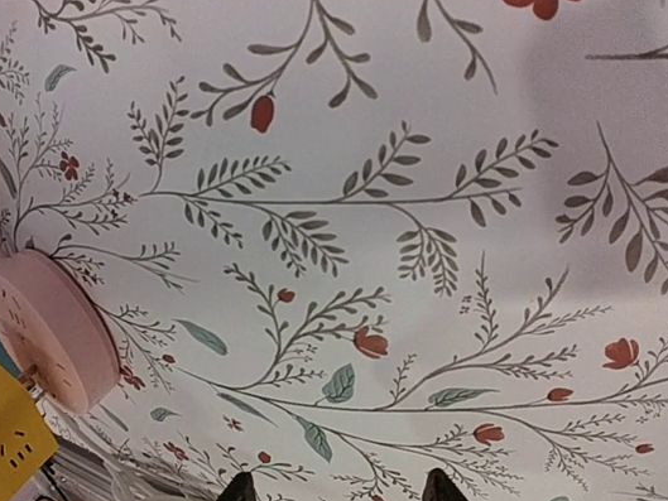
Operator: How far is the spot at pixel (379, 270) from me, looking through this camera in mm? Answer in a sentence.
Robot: Along the camera's viewing axis, the spot at pixel (379, 270) is 126 millimetres out.
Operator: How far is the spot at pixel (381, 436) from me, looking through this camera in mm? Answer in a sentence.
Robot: Along the camera's viewing axis, the spot at pixel (381, 436) is 160 millimetres out.
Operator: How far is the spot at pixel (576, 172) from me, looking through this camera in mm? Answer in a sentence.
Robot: Along the camera's viewing axis, the spot at pixel (576, 172) is 92 millimetres out.
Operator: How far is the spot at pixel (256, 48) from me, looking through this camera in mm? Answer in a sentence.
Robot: Along the camera's viewing axis, the spot at pixel (256, 48) is 108 millimetres out.
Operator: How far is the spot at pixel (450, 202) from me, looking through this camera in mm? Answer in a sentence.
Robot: Along the camera's viewing axis, the spot at pixel (450, 202) is 109 millimetres out.
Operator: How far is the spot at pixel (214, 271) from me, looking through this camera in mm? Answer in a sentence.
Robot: Along the camera's viewing axis, the spot at pixel (214, 271) is 152 millimetres out.
